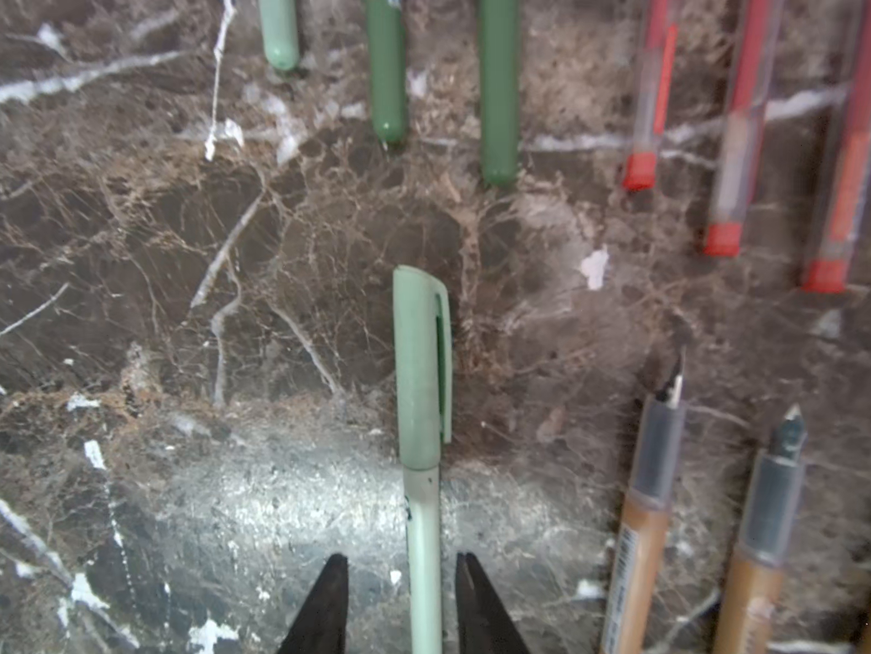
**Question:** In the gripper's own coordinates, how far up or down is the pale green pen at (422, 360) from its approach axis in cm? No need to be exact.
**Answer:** Up by 3 cm.

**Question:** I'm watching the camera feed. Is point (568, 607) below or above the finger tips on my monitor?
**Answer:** Below.

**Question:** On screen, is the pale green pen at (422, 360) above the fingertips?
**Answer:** Yes.

